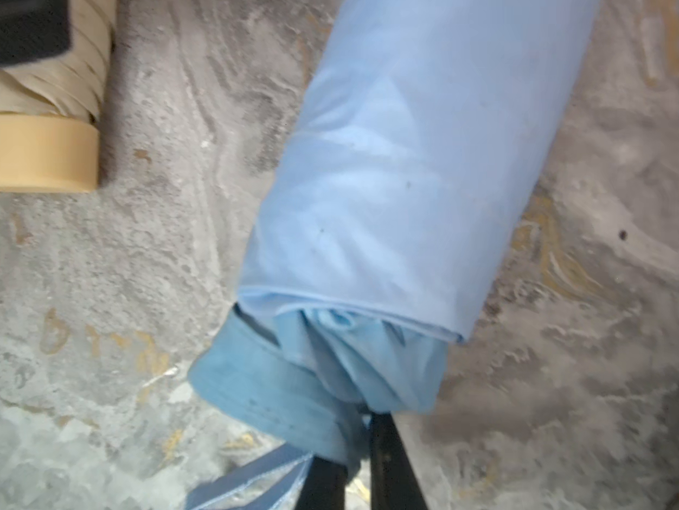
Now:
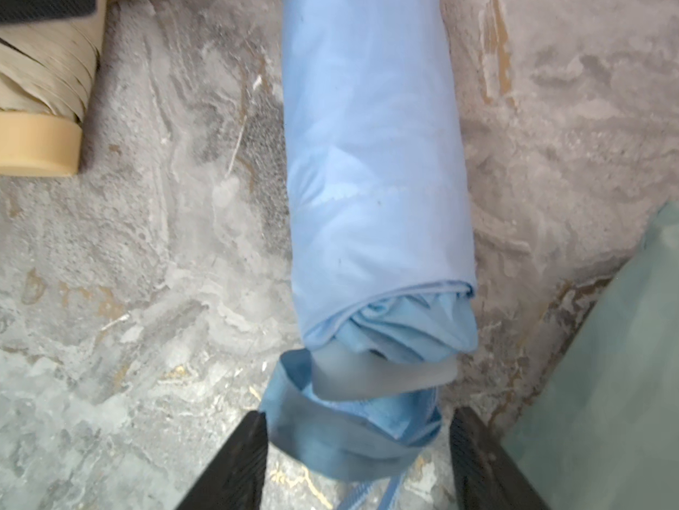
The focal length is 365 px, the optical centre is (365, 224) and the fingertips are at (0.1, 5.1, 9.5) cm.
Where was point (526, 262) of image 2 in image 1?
out of view
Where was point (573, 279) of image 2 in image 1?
out of view
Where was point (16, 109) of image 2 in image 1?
[12, 111]
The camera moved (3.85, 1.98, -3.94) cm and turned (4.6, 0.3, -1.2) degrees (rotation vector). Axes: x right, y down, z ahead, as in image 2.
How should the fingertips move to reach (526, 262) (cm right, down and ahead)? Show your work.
In image 1: out of view, so can't triangulate
Depth by eye ≈ 14.9 cm
Right of the camera = (x - centre x) × depth / focal length = (526 - 365) × 14.9 / 365 = 6.6 cm
Down from the camera = (y - centre y) × depth / focal length = (262 - 224) × 14.9 / 365 = 1.6 cm
Offset = (right, down, depth) - fingertips = (6.6, 1.6, 14.9) - (0.1, 5.1, 9.5) = (6.5, -3.5, 5.4) cm
Is that point where the fingertips would close? no
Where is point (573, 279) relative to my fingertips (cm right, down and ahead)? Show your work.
In image 1: out of view, so can't triangulate
Depth by eye ≈ 14.5 cm
Right of the camera = (x - centre x) × depth / focal length = (573 - 365) × 14.5 / 365 = 8.3 cm
Down from the camera = (y - centre y) × depth / focal length = (279 - 224) × 14.5 / 365 = 2.2 cm
Offset = (right, down, depth) - fingertips = (8.3, 2.2, 14.5) - (0.1, 5.1, 9.5) = (8.2, -2.9, 5.0) cm
Is that point where the fingertips would close? no
